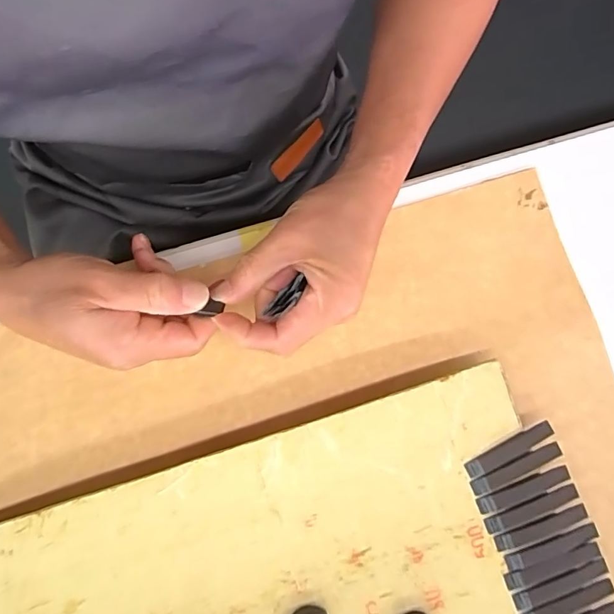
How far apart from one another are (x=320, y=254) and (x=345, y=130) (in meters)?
0.299

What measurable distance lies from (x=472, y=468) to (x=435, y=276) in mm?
124

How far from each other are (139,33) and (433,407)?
262 mm

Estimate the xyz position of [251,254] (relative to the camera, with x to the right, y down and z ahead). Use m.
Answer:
(-0.032, -0.030, 0.254)

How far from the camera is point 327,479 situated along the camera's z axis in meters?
0.284

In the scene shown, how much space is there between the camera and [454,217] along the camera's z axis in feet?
1.080

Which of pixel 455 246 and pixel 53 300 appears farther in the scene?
pixel 455 246

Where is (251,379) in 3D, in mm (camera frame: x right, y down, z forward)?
(-38, 48, 306)

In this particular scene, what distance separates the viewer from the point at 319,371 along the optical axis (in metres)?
0.310

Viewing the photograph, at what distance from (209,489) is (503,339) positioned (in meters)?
0.217

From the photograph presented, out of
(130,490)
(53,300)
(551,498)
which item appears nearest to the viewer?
(53,300)

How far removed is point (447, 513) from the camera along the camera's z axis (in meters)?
0.291

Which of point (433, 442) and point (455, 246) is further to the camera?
point (455, 246)

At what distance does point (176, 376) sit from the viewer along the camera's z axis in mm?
303

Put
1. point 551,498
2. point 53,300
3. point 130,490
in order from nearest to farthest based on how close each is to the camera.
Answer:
point 53,300 < point 130,490 < point 551,498

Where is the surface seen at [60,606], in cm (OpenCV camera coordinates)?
(-14.7, 17.7, 27.0)

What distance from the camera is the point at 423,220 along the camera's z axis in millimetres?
330

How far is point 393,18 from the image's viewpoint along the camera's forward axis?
304mm

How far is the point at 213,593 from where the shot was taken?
277 millimetres

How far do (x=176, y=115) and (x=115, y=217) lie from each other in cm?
18.6

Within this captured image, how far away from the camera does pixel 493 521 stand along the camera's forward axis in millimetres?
292

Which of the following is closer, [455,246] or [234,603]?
[234,603]

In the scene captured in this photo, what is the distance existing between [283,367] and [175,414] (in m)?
0.078
